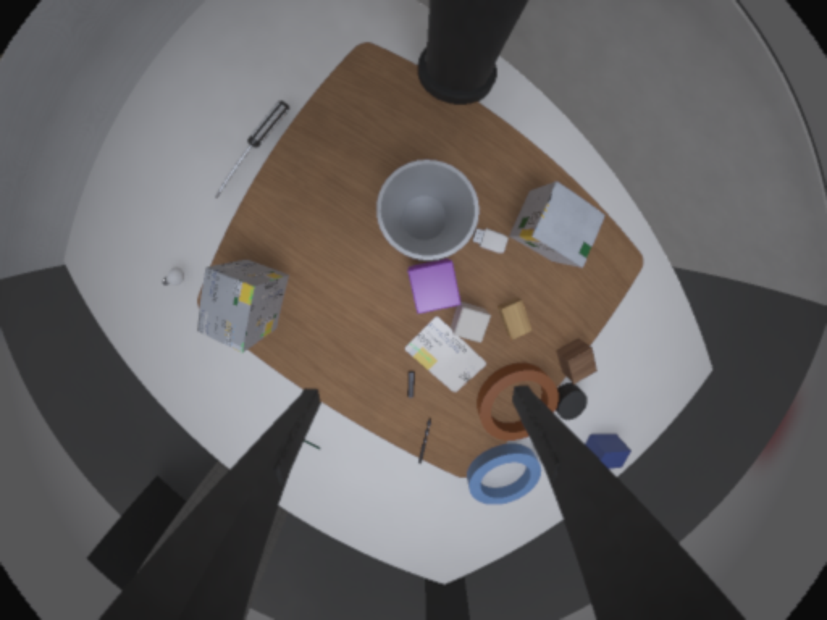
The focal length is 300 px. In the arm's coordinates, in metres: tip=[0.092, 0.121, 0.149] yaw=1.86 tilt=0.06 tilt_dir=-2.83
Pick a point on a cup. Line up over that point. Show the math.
Cup: pixel (427, 210)
Where the gripper would land: (415, 296)
Gap right in the image ≈ 0.014 m
Gap up in the image ≈ 0.086 m
Image right, in the arm's axes = (cos(yaw), sin(yaw)) = (cos(1.86), sin(1.86)) = (-0.285, 0.958)
Image up, in the arm's axes = (-sin(yaw), cos(yaw)) = (-0.958, -0.285)
Move = gap right × image right + gap up × image up = 0.014 × (-0.285, 0.958) + 0.086 × (-0.958, -0.285) = (-0.086, -0.011) m
New position = tip + move = (0.092, 0.121) + (-0.086, -0.011) = (0.006, 0.110) m
Length of the move = √((-0.086)² + (-0.011)²) = 0.087 m
Lined up before moving (within 0.02 m)? 0.087 ≥ 0.02, so no
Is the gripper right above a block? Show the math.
Block: pixel (514, 317)
Where the gripper would land: (415, 296)
Gap right in the image ≈ 0.109 m
Gap up in the image ≈ -0.029 m
Image right, in the arm's axes = (cos(yaw), sin(yaw)) = (cos(1.86), sin(1.86)) = (-0.285, 0.958)
Image up, in the arm's axes = (-sin(yaw), cos(yaw)) = (-0.958, -0.285)
Move = gap right × image right + gap up × image up = 0.109 × (-0.285, 0.958) + (-0.029) × (-0.958, -0.285) = (-0.003, 0.113) m
New position = tip + move = (0.092, 0.121) + (-0.003, 0.113) = (0.089, 0.234) m
Length of the move = √((-0.003)² + 0.113²) = 0.113 m
Lined up (within 0.02 m)? 0.113 ≥ 0.02, so no
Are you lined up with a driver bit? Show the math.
Driver bit: pixel (411, 383)
Where the gripper would land: (415, 296)
Gap right in the image ≈ -0.006 m
Gap up in the image ≈ -0.112 m
Image right, in the arm's axes = (cos(yaw), sin(yaw)) = (cos(1.86), sin(1.86)) = (-0.285, 0.958)
Image up, in the arm's axes = (-sin(yaw), cos(yaw)) = (-0.958, -0.285)
Move = gap right × image right + gap up × image up = -0.006 × (-0.285, 0.958) + (-0.112) × (-0.958, -0.285) = (0.109, 0.026) m
New position = tip + move = (0.092, 0.121) + (0.109, 0.026) = (0.201, 0.147) m
Length of the move = √(0.109² + 0.026²) = 0.112 m
Lined up (within 0.02 m)? 0.112 ≥ 0.02, so no
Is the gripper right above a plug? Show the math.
Plug: pixel (490, 239)
Where the gripper would land: (415, 296)
Gap right in the image ≈ 0.081 m
Gap up in the image ≈ 0.054 m
Image right, in the arm's axes = (cos(yaw), sin(yaw)) = (cos(1.86), sin(1.86)) = (-0.285, 0.958)
Image up, in the arm's axes = (-sin(yaw), cos(yaw)) = (-0.958, -0.285)
Move = gap right × image right + gap up × image up = 0.081 × (-0.285, 0.958) + 0.054 × (-0.958, -0.285) = (-0.075, 0.062) m
New position = tip + move = (0.092, 0.121) + (-0.075, 0.062) = (0.017, 0.183) m
Length of the move = √((-0.075)² + 0.062²) = 0.097 m
Lined up (within 0.02 m)? 0.097 ≥ 0.02, so no
